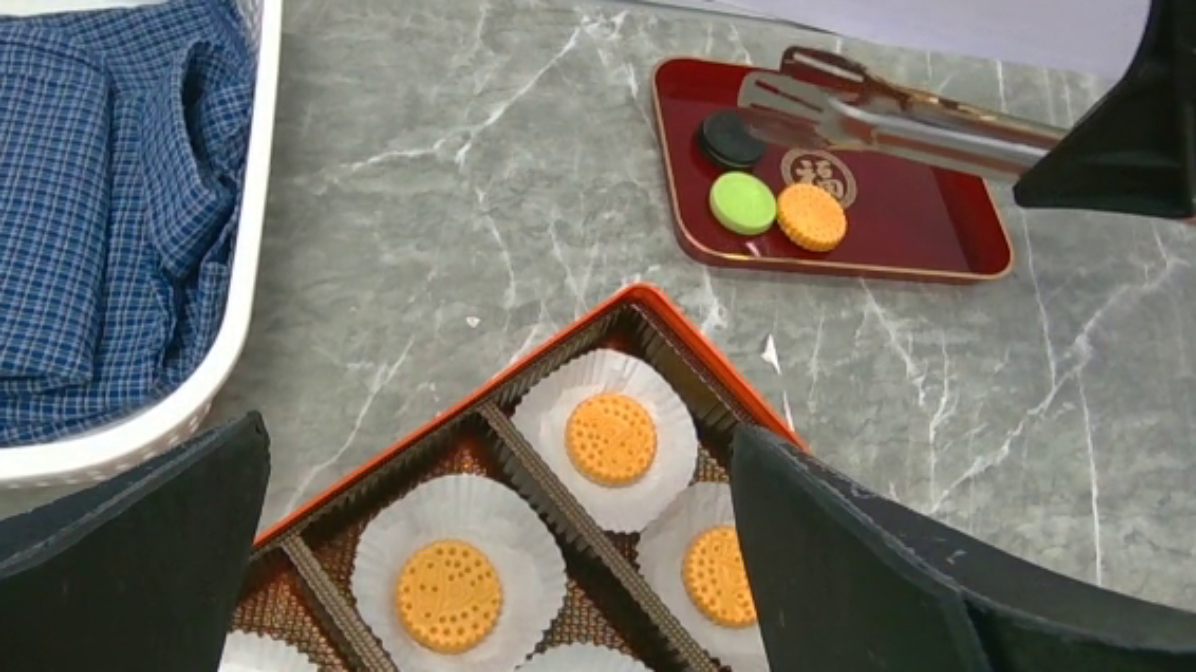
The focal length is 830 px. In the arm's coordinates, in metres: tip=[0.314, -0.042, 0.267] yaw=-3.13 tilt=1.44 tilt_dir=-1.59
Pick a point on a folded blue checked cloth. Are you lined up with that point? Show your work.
Folded blue checked cloth: at (5, 212)
Spot straight below the gripper: (400, 661)
Gap right in the picture ≈ -0.198 m
Gap up in the picture ≈ 0.180 m
Picture right, in the arm's axes = (cos(yaw), sin(yaw)) = (cos(-3.13), sin(-3.13)) = (-1.000, -0.012)
Picture up, in the arm's axes = (-sin(yaw), cos(yaw)) = (0.012, -1.000)
Move = gap right · picture right + gap up · picture up = -0.198 · (-1.000, -0.012) + 0.180 · (0.012, -1.000) = (0.200, -0.178) m
Target = tip + move = (0.314, -0.042) + (0.200, -0.178) = (0.514, -0.220) m
Distance to move = √(0.200² + (-0.178)²) = 0.268 m
Lined up (within 0.02 m)? 0.268 ≥ 0.02, so no
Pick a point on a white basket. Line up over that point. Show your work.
White basket: at (258, 20)
Spot straight below the gripper: (400, 661)
Gap right in the picture ≈ -0.109 m
Gap up in the picture ≈ 0.318 m
Picture right, in the arm's axes = (cos(yaw), sin(yaw)) = (cos(-3.13), sin(-3.13)) = (-1.000, -0.012)
Picture up, in the arm's axes = (-sin(yaw), cos(yaw)) = (0.012, -1.000)
Move = gap right · picture right + gap up · picture up = -0.109 · (-1.000, -0.012) + 0.318 · (0.012, -1.000) = (0.113, -0.317) m
Target = tip + move = (0.314, -0.042) + (0.113, -0.317) = (0.427, -0.359) m
Distance to move = √(0.113² + (-0.317)²) = 0.337 m
Lined up to begin with (within 0.02 m)? 0.337 ≥ 0.02, so no
